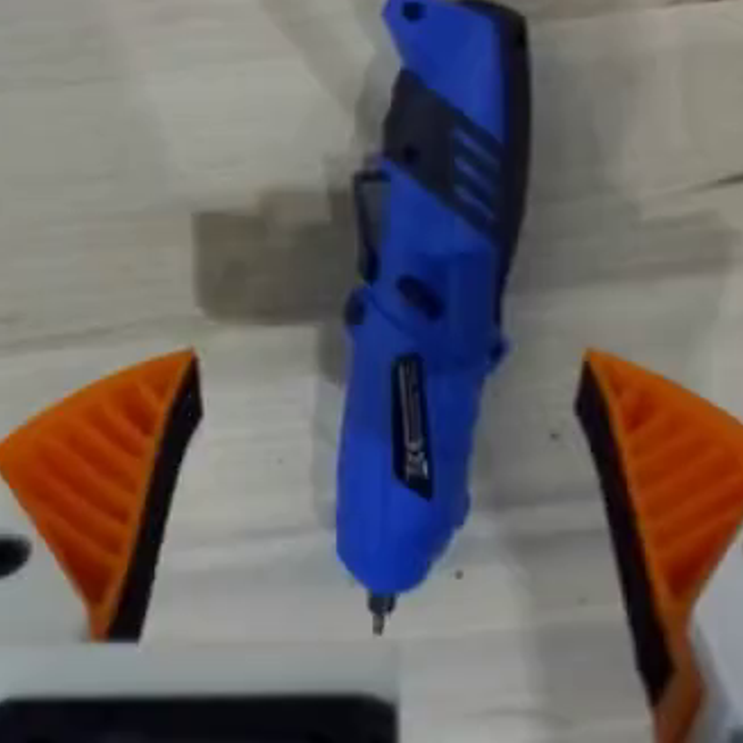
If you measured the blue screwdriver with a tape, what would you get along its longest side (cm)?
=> 20.1
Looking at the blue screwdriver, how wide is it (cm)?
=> 5.1
